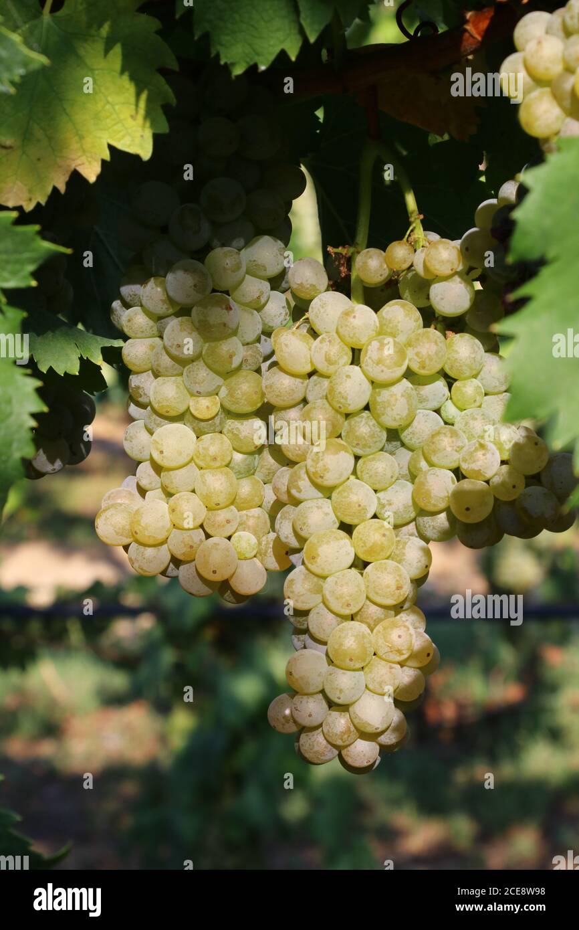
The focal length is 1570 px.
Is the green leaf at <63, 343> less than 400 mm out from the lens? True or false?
False.
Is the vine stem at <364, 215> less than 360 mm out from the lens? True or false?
False.
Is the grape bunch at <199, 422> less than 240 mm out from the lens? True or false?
False.
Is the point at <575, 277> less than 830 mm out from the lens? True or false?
True.
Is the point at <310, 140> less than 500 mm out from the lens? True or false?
False.
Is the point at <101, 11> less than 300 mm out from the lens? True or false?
False.
